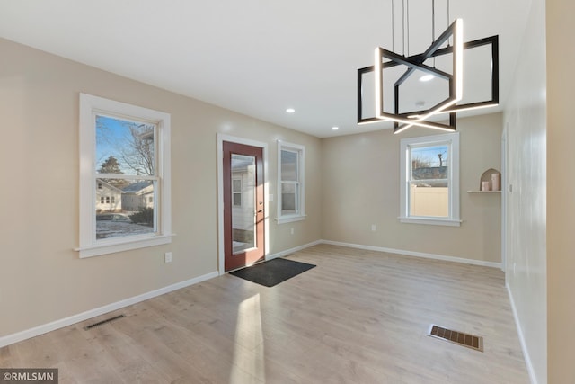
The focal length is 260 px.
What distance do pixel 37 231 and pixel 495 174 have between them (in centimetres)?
605

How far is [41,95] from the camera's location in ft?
8.05

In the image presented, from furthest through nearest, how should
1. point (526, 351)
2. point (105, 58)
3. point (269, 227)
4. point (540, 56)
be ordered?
point (269, 227) → point (105, 58) → point (526, 351) → point (540, 56)

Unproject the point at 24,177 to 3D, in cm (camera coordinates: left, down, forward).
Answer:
(235, -13, 236)

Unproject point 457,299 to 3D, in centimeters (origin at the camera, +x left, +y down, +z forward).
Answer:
(-206, 129, 319)

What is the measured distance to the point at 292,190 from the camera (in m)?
5.86

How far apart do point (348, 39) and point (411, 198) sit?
393 cm

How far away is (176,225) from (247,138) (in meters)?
1.87

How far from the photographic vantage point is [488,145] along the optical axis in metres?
4.46

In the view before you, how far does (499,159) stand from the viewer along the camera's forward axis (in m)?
4.38

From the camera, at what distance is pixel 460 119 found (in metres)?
4.71

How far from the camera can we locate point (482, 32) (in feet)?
7.11

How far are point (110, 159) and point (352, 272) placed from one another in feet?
12.0

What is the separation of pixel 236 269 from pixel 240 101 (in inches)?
105

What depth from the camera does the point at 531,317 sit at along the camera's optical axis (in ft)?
6.20

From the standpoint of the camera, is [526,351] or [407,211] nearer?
[526,351]

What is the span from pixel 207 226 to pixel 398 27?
130 inches

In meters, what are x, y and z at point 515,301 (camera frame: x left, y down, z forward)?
(-2.37, 1.14, 2.74)

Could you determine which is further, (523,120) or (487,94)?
(487,94)

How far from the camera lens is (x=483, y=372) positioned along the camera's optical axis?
6.30ft

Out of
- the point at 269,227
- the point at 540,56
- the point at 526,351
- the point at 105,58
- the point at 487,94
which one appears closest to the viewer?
the point at 540,56

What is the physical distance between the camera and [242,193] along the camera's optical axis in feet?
14.9

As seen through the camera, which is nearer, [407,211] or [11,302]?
[11,302]
